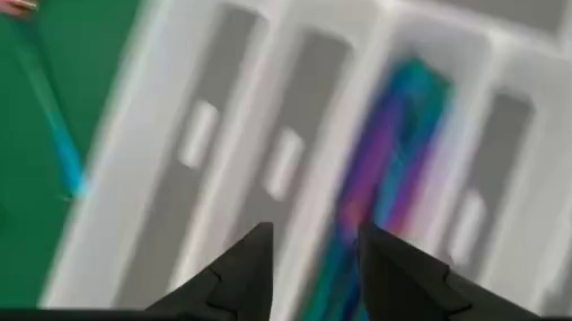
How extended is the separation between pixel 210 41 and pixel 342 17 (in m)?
0.086

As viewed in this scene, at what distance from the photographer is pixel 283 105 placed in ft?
0.764

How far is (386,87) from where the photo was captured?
225 millimetres

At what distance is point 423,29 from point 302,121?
0.311 ft

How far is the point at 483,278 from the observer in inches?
8.35

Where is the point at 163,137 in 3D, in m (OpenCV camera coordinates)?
(-0.079, -0.015, 0.235)

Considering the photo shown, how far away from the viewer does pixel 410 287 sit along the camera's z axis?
71mm

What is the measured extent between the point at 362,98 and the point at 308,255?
0.103 meters

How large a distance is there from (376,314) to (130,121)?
20.5 cm

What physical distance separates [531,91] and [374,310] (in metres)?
0.201

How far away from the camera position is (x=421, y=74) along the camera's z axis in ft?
0.749

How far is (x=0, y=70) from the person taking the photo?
0.249 metres

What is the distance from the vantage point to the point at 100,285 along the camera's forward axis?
229 millimetres

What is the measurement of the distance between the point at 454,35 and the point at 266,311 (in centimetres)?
21.4

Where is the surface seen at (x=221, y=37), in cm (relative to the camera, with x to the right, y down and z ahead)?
(-4.2, -8.0, 23.8)

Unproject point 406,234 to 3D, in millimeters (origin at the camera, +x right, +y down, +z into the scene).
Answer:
(71, 44, 215)

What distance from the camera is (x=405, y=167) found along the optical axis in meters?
0.217

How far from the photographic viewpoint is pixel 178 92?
0.237 m
